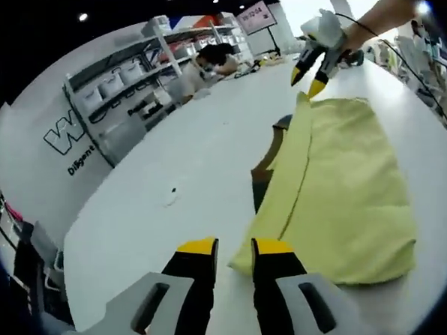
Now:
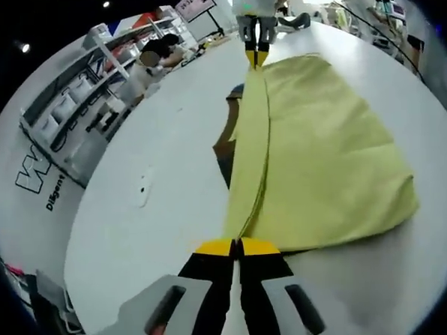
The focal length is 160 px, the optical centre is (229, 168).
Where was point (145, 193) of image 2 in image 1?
[175, 194]
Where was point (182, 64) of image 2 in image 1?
[235, 76]
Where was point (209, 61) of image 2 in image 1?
[262, 80]
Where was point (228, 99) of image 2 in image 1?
[274, 127]
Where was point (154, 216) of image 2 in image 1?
[177, 218]
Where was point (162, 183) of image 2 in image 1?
[193, 190]
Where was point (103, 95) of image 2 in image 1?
[152, 84]
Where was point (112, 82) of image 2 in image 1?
[163, 74]
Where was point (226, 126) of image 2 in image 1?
[267, 154]
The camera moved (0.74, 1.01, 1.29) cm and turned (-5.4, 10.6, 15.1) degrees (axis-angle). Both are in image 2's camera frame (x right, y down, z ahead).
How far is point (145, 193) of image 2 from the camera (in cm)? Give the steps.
Same point in image 1: (175, 194)
Lens distortion: too large to triangulate
Estimated depth ≈ 23.8 cm
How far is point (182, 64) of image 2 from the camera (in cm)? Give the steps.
Same point in image 1: (235, 76)
Lens distortion: too large to triangulate
Estimated depth ≈ 90.9 cm
